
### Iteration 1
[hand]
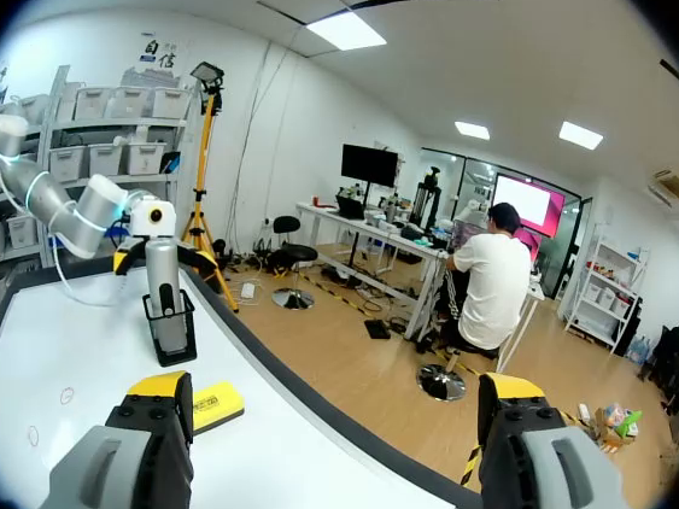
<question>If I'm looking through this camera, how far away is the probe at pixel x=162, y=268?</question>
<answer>29 centimetres</answer>
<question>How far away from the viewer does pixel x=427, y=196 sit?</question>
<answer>388 centimetres</answer>
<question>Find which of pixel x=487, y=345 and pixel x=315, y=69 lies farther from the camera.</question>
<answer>Pixel x=315, y=69</answer>

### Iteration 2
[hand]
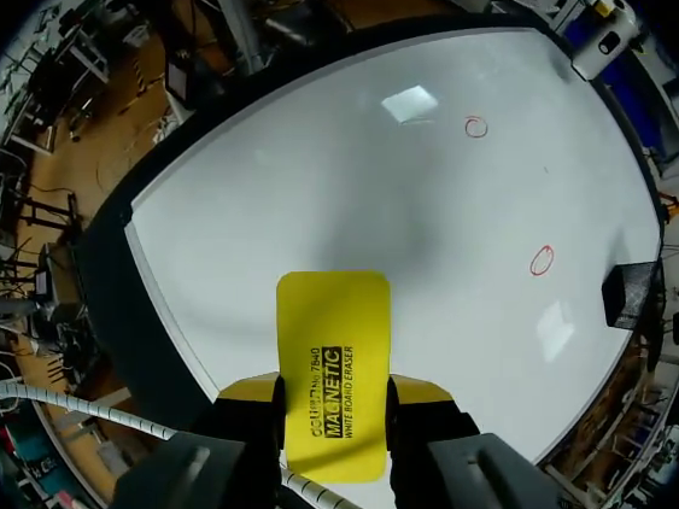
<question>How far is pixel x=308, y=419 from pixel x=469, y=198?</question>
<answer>22 centimetres</answer>
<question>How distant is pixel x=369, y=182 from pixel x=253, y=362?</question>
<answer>19 centimetres</answer>
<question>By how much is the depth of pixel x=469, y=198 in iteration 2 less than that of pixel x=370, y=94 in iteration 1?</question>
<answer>347 centimetres</answer>
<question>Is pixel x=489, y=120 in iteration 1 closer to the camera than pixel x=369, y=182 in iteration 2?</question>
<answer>No</answer>
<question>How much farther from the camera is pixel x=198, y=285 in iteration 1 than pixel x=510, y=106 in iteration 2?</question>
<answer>35 centimetres</answer>
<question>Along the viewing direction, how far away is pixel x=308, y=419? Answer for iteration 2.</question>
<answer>9 centimetres</answer>
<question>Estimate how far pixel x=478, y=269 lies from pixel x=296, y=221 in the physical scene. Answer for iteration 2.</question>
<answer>17 centimetres</answer>
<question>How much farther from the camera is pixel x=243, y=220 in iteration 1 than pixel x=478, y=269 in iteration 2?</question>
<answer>254 centimetres</answer>
